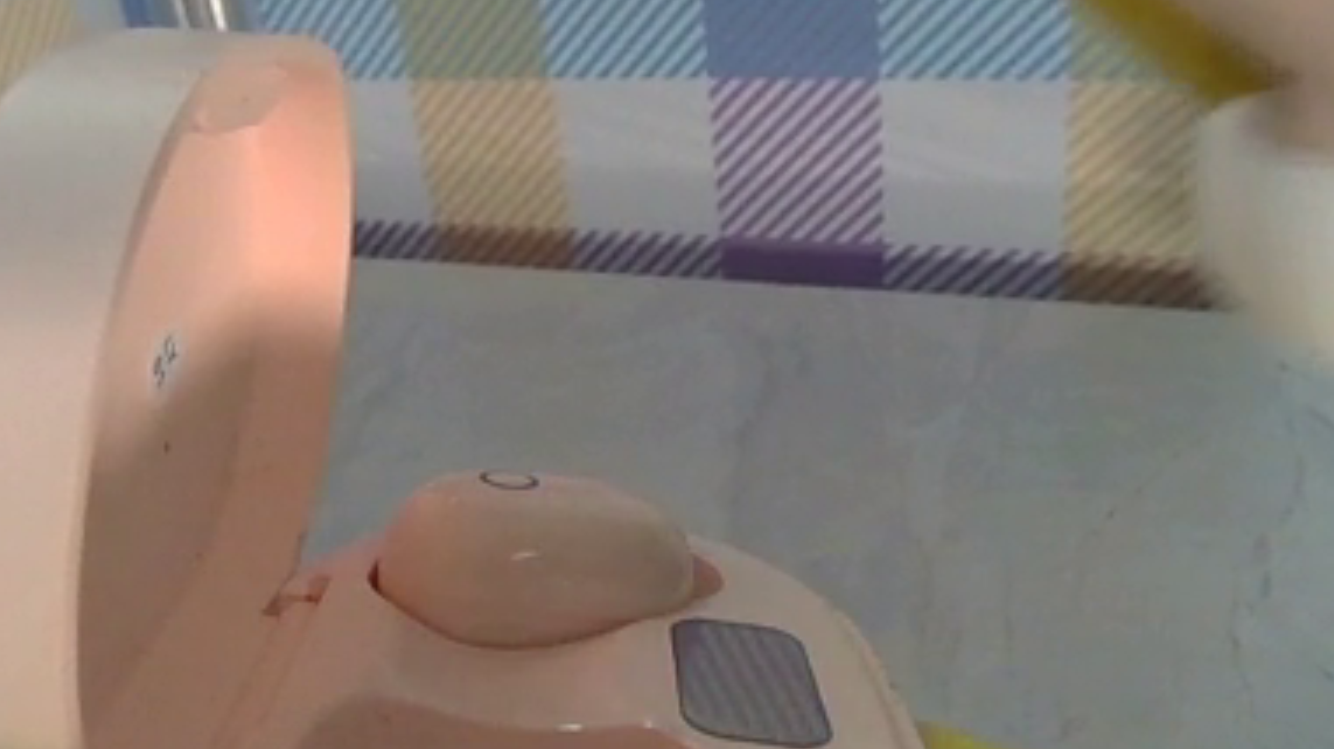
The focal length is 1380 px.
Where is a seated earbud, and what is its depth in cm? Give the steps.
Pixel: (505, 561)
Edge pixels: (379, 560), (698, 560)
Size in the image = 698 - 379 = 319 px
Physical size ≈ 2.1 cm
Depth = focal length × physical size / size in the image = 1380 × 2.1 / 319 = 9.1 cm
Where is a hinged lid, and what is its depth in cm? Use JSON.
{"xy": [8, 565], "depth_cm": 5.2}
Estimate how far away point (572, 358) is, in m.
0.620
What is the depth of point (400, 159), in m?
0.803
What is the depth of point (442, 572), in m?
0.084
